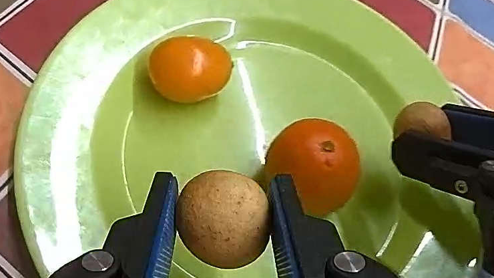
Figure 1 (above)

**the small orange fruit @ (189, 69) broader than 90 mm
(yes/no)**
No

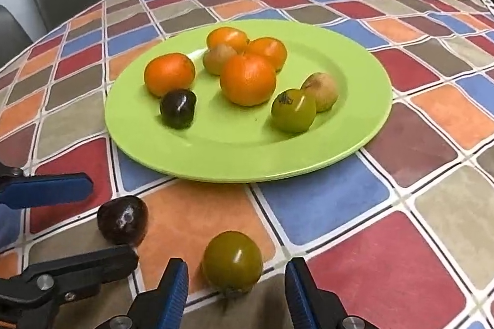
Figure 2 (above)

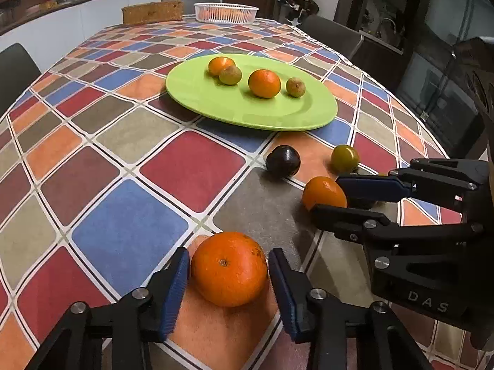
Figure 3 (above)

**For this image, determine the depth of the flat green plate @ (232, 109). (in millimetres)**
Approx. 217 mm

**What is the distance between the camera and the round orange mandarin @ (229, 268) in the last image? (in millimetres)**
Approx. 98 mm

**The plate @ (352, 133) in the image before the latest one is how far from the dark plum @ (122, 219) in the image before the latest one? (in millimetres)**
Approx. 136 mm

